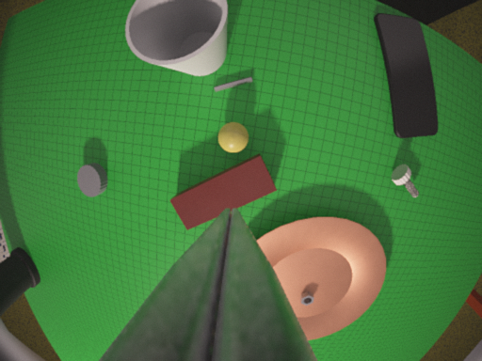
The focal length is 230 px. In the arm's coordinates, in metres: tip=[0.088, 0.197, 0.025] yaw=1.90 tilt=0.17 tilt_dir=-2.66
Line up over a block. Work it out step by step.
Block: pixel (223, 192)
Where the gripper would land: (240, 183)
Offset right in the picture ≈ -0.017 m
Offset up in the picture ≈ -0.009 m
Picture right, in the arm's axes = (cos(yaw), sin(yaw)) = (cos(1.90), sin(1.90)) = (-0.323, 0.946)
Picture up, in the arm's axes = (-sin(yaw), cos(yaw)) = (-0.946, -0.323)
Move = offset right × picture right + offset up × picture up = -0.017 × (-0.323, 0.946) + (-0.009) × (-0.946, -0.323) = (0.014, -0.013) m
Target = tip + move = (0.088, 0.197) + (0.014, -0.013) = (0.102, 0.184) m
Distance to move = √(0.014² + (-0.013)²) = 0.019 m
Lined up already (within 0.02 m)? 0.019 < 0.02, so yes
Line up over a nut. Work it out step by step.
Nut: pixel (305, 300)
Where the gripper would land: (240, 183)
Offset right in the picture ≈ 0.081 m
Offset up in the picture ≈ -0.162 m
Picture right, in the arm's axes = (cos(yaw), sin(yaw)) = (cos(1.90), sin(1.90)) = (-0.323, 0.946)
Picture up, in the arm's axes = (-sin(yaw), cos(yaw)) = (-0.946, -0.323)
Move = offset right × picture right + offset up × picture up = 0.081 × (-0.323, 0.946) + (-0.162) × (-0.946, -0.323) = (0.127, 0.129) m
Target = tip + move = (0.088, 0.197) + (0.127, 0.129) = (0.215, 0.326) m
Distance to move = √(0.127² + 0.129²) = 0.181 m
Lined up already (within 0.02 m)? 0.181 ≥ 0.02, so no
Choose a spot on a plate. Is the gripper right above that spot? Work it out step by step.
Plate: pixel (327, 270)
Where the gripper would land: (240, 183)
Offset right in the picture ≈ 0.103 m
Offset up in the picture ≈ -0.116 m
Picture right, in the arm's axes = (cos(yaw), sin(yaw)) = (cos(1.90), sin(1.90)) = (-0.323, 0.946)
Picture up, in the arm's axes = (-sin(yaw), cos(yaw)) = (-0.946, -0.323)
Move = offset right × picture right + offset up × picture up = 0.103 × (-0.323, 0.946) + (-0.116) × (-0.946, -0.323) = (0.076, 0.135) m
Target = tip + move = (0.088, 0.197) + (0.076, 0.135) = (0.164, 0.332) m
Distance to move = √(0.076² + 0.135²) = 0.155 m
Lined up (within 0.02 m)? 0.155 ≥ 0.02, so no
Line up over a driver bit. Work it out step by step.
Driver bit: pixel (232, 84)
Where the gripper would land: (240, 183)
Offset right in the picture ≈ -0.008 m
Offset up in the picture ≈ 0.095 m
Picture right, in the arm's axes = (cos(yaw), sin(yaw)) = (cos(1.90), sin(1.90)) = (-0.323, 0.946)
Picture up, in the arm's axes = (-sin(yaw), cos(yaw)) = (-0.946, -0.323)
Move = offset right × picture right + offset up × picture up = -0.008 × (-0.323, 0.946) + 0.095 × (-0.946, -0.323) = (-0.087, -0.038) m
Target = tip + move = (0.088, 0.197) + (-0.087, -0.038) = (0.001, 0.159) m
Distance to move = √((-0.087)² + (-0.038)²) = 0.095 m
Lined up already (within 0.02 m)? 0.095 ≥ 0.02, so no
